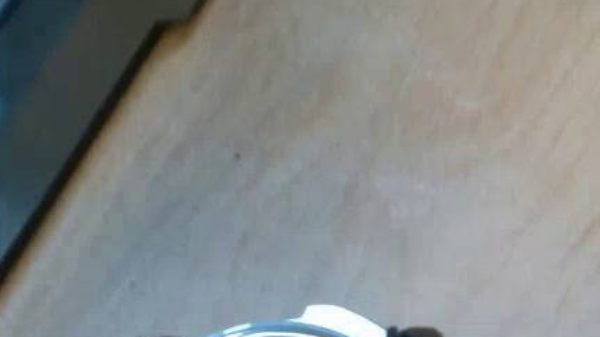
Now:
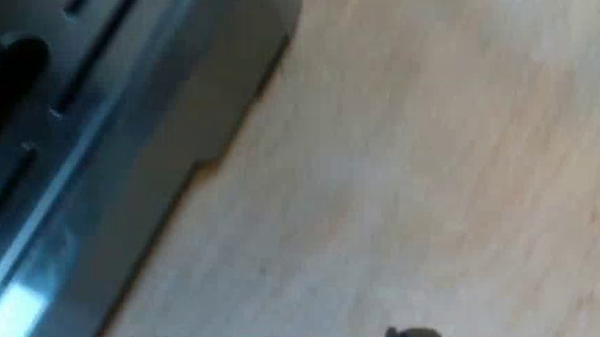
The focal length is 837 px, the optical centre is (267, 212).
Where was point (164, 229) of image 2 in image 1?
[122, 107]
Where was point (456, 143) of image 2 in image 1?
[473, 7]
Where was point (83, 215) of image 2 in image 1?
[12, 71]
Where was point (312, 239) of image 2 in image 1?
[298, 119]
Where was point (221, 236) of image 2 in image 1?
[189, 115]
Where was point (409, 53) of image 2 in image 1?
out of view
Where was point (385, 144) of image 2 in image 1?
[388, 9]
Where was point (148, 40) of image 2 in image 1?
out of view
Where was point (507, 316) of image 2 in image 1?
[529, 209]
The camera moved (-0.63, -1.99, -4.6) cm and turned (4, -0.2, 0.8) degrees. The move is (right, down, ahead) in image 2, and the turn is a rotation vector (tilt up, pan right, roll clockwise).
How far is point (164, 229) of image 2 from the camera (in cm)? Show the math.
In image 1: (122, 107)
Lens distortion: small
Corrected for the turn = (122, 107) rotated by (-4, 0.2, -0.8) degrees = (125, 168)
Disparity in y = 168 - 229 = -61 px
Pixels from centre = 168 - 212 = -44 px
Depth = (focal length * move down - pixels from centre * move ahead) / disparity = (837 * (-1.99) - (-44) * (-4.6)) / (-61) = (-1665.63 - 202.4) / (-61) = -1868.03 / (-61) = 30.6 cm
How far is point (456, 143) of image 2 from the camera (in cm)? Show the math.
In image 1: (473, 7)
Lens distortion: small
Corrected for the turn = (473, 7) rotated by (-4, 0.2, -0.8) degrees = (471, 65)
Disparity in y = 65 - 143 = -78 px
Pixels from centre = 65 - 212 = -147 px
Depth = (focal length * move down - pixels from centre * move ahead) / disparity = (837 * (-1.99) - (-147) * (-4.6)) / (-78) = (-1665.63 - 676.2) / (-78) = -2341.83 / (-78) = 30.0 cm
